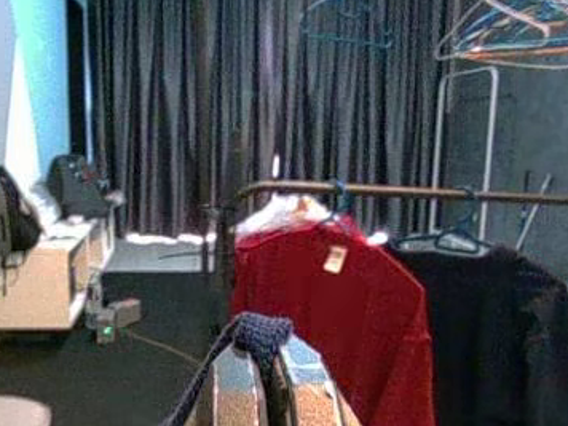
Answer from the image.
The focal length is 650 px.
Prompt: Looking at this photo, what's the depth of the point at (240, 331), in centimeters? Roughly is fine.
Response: I'd say 10 cm.

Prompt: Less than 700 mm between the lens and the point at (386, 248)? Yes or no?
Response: no

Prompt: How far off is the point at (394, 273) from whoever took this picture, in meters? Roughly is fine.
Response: Close to 1.12 m.

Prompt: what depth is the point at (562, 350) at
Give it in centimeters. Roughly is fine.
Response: The depth is 102 cm.

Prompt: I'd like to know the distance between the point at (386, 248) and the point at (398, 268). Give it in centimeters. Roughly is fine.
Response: Approximately 8 cm.

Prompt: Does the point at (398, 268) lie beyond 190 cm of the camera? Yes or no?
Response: no

